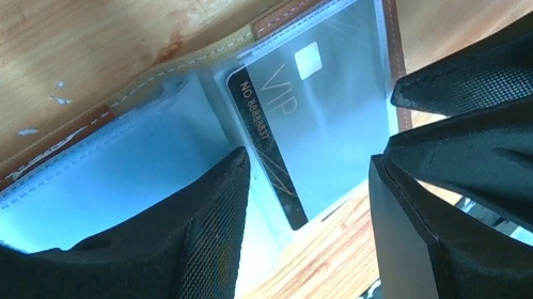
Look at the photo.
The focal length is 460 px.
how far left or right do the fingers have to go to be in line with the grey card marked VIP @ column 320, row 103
Right: 0.4 centimeters

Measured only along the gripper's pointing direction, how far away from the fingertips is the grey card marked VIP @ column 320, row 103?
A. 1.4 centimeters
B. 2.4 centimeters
B.

